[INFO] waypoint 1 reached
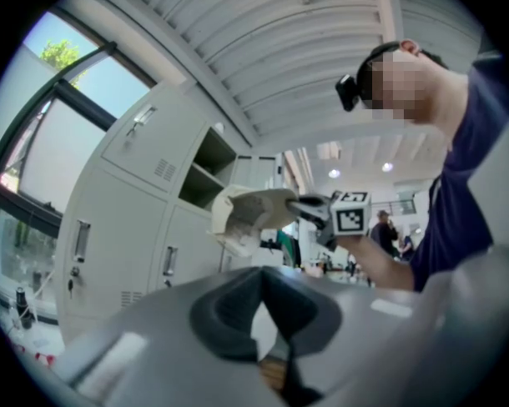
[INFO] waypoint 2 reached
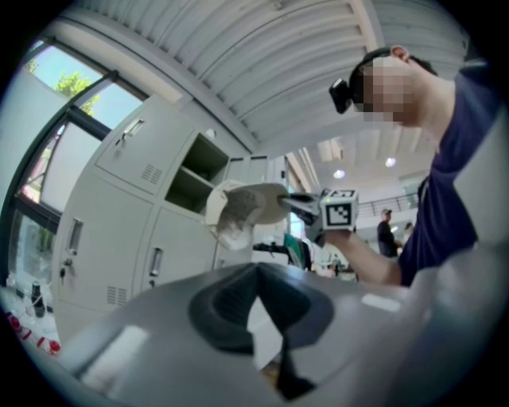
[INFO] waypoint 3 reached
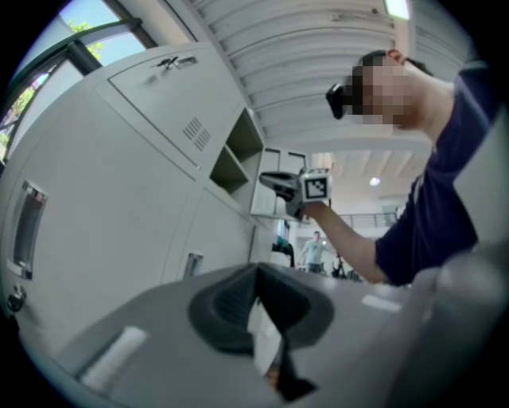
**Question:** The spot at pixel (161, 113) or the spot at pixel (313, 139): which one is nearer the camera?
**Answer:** spot at pixel (161, 113)

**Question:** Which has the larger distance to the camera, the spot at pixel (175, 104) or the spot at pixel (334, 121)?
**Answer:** spot at pixel (334, 121)

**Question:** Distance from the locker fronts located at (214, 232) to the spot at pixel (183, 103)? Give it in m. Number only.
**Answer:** 0.32

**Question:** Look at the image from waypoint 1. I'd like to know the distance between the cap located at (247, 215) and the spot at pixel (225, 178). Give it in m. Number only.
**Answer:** 0.47

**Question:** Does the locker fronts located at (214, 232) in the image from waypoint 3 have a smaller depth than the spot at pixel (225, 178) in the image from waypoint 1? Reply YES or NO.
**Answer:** YES

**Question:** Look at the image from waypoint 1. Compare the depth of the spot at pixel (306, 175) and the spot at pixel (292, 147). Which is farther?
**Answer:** spot at pixel (306, 175)

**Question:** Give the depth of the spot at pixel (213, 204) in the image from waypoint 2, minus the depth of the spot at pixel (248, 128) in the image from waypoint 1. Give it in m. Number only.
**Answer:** -1.31

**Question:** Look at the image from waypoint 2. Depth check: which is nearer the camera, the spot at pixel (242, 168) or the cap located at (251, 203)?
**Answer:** cap located at (251, 203)

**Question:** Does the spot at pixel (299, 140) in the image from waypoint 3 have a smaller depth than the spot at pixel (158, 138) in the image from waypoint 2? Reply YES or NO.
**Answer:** NO

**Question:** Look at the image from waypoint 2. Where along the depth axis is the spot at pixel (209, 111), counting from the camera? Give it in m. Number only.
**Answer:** 1.24

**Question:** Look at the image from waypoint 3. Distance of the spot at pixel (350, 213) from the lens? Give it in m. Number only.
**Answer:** 4.56

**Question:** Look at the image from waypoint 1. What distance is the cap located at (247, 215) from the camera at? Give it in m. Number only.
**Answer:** 0.39

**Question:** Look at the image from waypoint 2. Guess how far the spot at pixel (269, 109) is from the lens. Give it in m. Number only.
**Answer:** 1.34

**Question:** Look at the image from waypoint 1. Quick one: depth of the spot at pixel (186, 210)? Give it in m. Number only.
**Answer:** 0.47

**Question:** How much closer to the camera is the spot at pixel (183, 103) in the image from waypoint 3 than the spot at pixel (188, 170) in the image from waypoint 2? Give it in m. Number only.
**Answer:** 0.36

